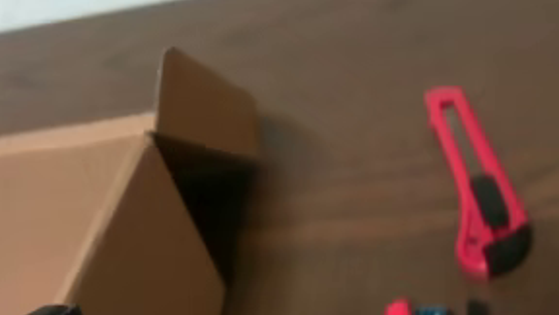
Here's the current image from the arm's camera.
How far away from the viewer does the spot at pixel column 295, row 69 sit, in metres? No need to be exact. Maybe 0.47 m.
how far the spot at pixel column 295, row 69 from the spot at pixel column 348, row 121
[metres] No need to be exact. My estimate is 0.09 m.
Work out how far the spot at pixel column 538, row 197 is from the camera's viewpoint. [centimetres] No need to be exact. I'd say 31 cm.
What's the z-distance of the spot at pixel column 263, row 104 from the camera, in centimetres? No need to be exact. It's roughly 44 cm from the lens.
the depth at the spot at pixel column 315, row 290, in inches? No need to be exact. I'd say 12 in.
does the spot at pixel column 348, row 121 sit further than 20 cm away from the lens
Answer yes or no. Yes.
